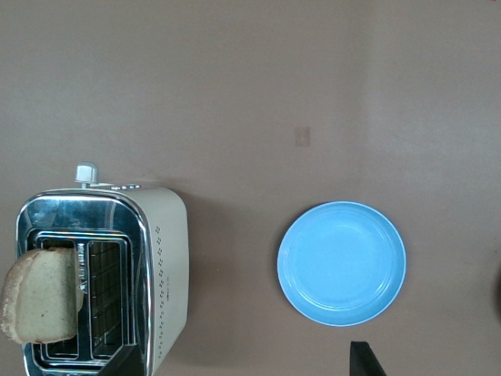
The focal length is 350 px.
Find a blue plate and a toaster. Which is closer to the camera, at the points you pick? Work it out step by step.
Blue plate: at (341, 257), depth ~ 56.1 cm
Toaster: at (125, 231), depth ~ 38.0 cm
Compare the depths: 38.0 < 56.1
Closer to the camera: toaster
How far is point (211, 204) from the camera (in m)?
0.561
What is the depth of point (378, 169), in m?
0.548
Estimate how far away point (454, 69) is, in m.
0.528
